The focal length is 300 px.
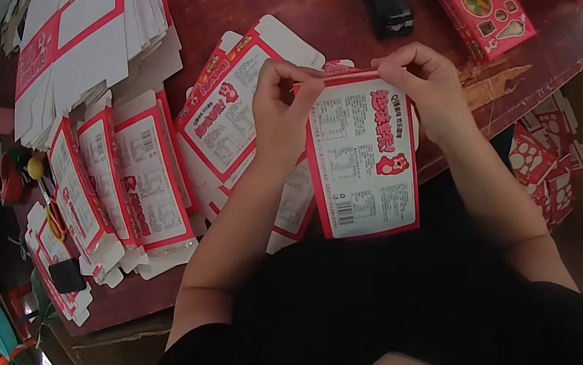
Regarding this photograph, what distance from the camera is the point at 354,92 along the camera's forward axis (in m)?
0.291

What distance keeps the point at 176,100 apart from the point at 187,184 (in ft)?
0.484

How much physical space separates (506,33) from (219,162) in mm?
488

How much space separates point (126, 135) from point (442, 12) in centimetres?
55.2

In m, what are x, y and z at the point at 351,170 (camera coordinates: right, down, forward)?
(0.067, -0.013, 0.327)

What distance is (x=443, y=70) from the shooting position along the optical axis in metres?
0.250

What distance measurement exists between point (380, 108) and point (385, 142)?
0.039m

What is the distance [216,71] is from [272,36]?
109mm

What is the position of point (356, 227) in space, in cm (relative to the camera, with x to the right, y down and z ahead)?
(7.8, 5.6, 35.6)

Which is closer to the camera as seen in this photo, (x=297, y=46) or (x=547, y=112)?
(x=297, y=46)

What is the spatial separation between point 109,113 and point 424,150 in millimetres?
488

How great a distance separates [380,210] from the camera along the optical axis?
1.123 ft

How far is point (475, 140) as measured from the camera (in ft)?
0.836

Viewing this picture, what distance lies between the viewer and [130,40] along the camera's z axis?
1.239 feet

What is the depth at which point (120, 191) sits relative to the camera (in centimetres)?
39.1

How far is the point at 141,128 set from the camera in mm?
417

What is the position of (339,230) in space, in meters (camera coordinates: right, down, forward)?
(0.058, 0.060, 0.361)

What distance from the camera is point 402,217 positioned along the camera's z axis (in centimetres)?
34.5

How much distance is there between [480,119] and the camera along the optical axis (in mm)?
385
